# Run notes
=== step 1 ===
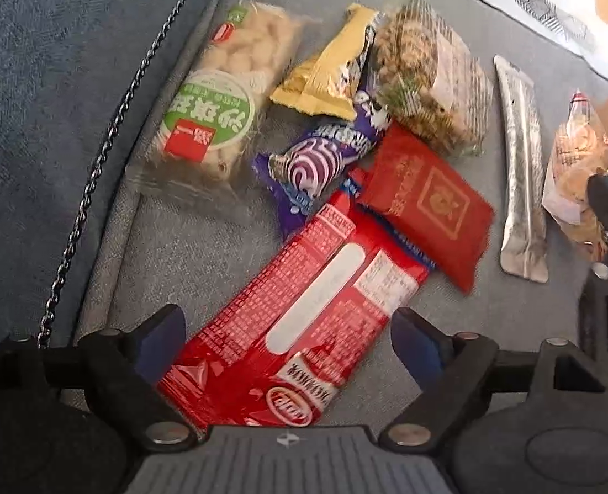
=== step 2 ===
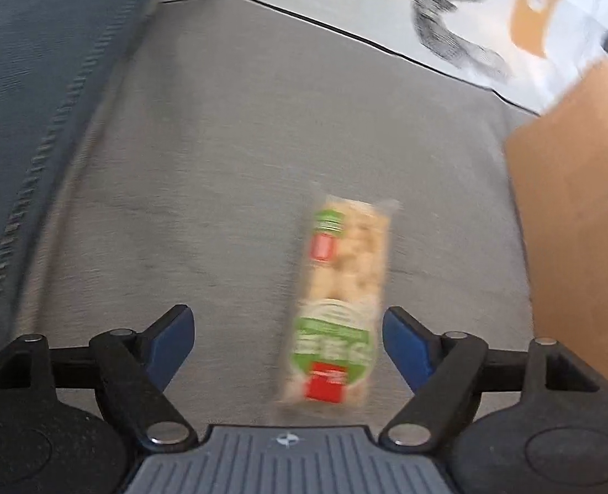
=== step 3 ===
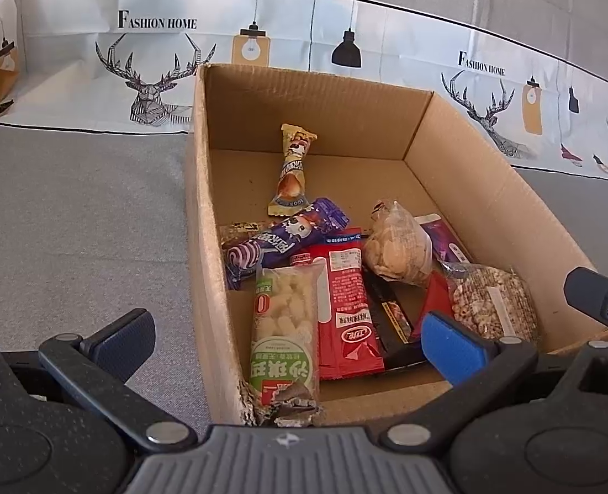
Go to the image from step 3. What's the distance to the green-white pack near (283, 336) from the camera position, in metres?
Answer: I'd estimate 0.257 m.
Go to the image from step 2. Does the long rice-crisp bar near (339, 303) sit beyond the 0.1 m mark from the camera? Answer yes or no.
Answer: yes
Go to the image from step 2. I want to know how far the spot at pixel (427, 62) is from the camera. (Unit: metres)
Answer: 0.339 m from the camera.
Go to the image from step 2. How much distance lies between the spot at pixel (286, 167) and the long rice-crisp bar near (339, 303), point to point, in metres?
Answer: Looks like 0.097 m.
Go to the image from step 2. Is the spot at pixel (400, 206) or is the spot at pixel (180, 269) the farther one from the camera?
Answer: The spot at pixel (400, 206).
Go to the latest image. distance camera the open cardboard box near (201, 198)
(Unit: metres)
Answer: It's roughly 0.230 m from the lens.
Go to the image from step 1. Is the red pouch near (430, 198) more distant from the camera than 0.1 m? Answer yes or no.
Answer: yes
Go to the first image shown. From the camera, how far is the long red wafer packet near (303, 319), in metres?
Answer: It's roughly 0.171 m from the lens.
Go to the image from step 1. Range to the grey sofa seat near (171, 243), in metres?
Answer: I'd say 0.176 m.
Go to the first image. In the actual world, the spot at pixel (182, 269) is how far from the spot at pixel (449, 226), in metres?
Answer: Somewhere around 0.131 m.
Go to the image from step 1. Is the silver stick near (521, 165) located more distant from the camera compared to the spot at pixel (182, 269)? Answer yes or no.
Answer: yes
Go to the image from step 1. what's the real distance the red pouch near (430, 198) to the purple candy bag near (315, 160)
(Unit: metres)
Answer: It comes to 0.063 m.
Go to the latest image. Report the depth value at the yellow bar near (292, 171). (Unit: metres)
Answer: 0.391 m, roughly.
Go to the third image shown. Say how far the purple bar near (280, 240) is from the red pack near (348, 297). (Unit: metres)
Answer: ~0.071 m
